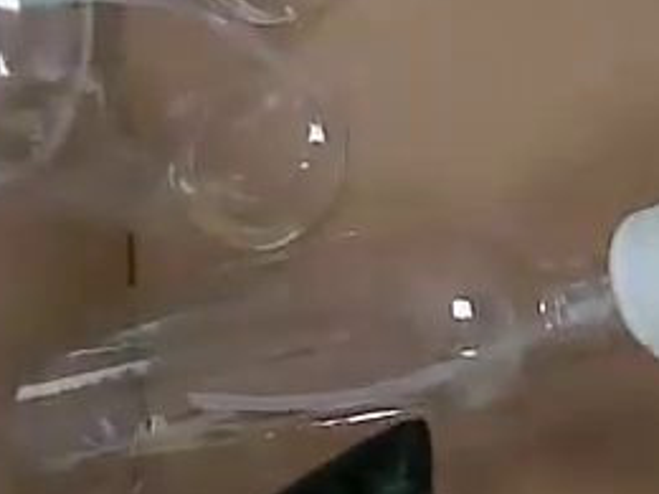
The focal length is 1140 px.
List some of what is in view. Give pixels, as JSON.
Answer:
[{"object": "upright bottles", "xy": [13, 19]}]

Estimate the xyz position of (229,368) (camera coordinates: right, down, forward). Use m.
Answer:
(-0.020, 0.025, 0.236)

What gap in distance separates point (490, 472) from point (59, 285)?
91 mm

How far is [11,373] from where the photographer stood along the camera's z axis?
0.22 metres

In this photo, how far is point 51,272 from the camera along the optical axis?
23.1 cm

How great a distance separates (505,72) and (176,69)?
0.07 meters

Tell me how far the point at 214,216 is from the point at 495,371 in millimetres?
68

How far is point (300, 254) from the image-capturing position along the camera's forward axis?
23.5cm

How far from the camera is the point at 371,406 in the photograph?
8.83 inches

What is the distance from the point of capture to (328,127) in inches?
9.33

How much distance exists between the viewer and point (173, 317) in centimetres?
24.4

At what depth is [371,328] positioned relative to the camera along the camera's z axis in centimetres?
22.5

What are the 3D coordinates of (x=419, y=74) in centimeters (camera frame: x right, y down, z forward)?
(1.8, -3.4, 23.1)

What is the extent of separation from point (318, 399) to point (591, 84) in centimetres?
8.1

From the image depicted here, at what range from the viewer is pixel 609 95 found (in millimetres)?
215
